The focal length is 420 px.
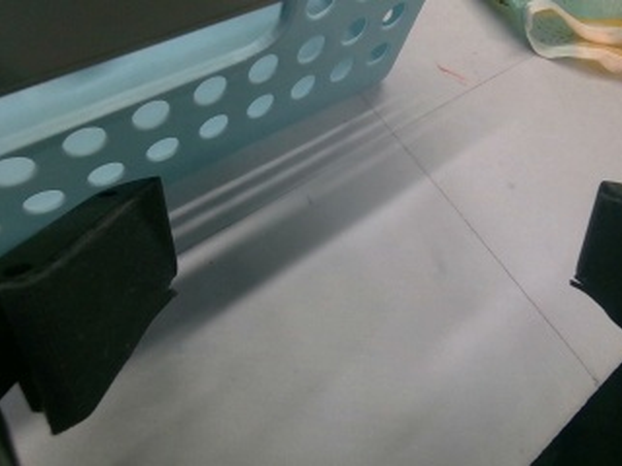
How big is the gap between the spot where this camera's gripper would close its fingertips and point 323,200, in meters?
0.034

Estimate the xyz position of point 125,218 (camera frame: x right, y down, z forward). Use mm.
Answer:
(-31, -2, 75)

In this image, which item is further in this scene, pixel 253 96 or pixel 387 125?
pixel 387 125

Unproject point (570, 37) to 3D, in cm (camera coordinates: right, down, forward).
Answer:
(12.1, -9.1, 18.5)

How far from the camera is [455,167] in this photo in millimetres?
150

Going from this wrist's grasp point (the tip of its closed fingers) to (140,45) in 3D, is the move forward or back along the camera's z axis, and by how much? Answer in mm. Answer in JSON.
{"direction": "back", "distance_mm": 40}

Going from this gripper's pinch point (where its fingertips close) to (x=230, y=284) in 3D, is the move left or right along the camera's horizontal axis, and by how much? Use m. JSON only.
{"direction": "left", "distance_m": 0.037}

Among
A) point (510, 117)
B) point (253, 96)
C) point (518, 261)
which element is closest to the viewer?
point (253, 96)

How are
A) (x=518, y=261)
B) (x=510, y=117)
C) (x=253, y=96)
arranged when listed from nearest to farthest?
(x=253, y=96) → (x=518, y=261) → (x=510, y=117)

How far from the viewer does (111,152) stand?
10.2 cm

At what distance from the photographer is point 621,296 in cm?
7.3

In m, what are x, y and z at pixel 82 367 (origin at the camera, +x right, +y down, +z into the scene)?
(-0.034, 0.020, 0.066)

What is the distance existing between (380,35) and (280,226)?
2.60 inches

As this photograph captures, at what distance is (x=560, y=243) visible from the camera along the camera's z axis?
14.3 centimetres

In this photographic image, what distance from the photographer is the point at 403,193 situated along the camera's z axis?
14.4cm

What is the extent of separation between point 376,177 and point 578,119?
0.097 metres

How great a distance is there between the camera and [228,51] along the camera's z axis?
0.097m

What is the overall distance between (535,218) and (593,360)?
5.1cm

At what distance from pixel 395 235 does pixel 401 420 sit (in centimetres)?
5.6

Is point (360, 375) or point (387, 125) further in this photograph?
point (387, 125)

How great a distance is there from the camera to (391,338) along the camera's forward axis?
0.124 m

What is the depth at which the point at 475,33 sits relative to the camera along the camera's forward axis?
179 millimetres

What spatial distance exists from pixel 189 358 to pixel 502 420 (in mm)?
91

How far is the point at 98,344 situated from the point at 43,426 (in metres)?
0.052

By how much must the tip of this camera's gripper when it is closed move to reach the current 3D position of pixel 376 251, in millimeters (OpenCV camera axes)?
(7, 11, 27)

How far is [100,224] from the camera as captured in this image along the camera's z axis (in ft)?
0.227

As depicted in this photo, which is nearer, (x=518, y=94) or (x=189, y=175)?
(x=189, y=175)
